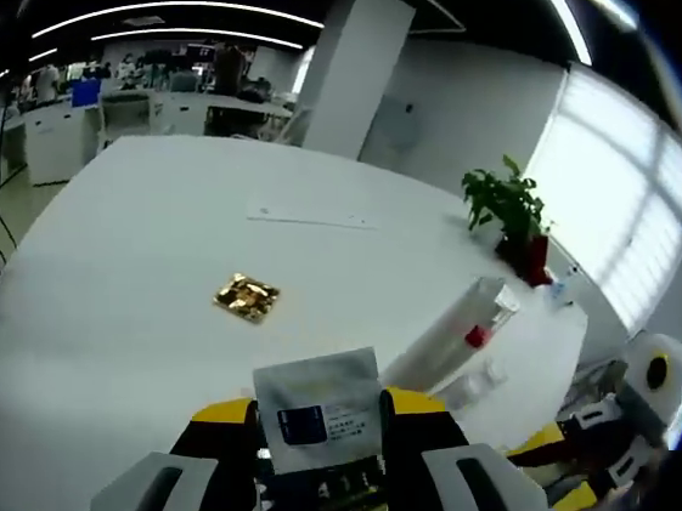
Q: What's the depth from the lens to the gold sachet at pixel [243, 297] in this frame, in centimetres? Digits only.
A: 30.6
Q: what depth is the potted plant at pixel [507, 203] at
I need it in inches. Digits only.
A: 26.7
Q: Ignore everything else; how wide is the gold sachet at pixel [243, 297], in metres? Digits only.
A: 0.064
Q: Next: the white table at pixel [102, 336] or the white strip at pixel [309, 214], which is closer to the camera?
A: white table
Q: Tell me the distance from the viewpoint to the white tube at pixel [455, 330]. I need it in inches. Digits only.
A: 6.1
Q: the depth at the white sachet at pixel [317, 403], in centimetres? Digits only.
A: 9.5
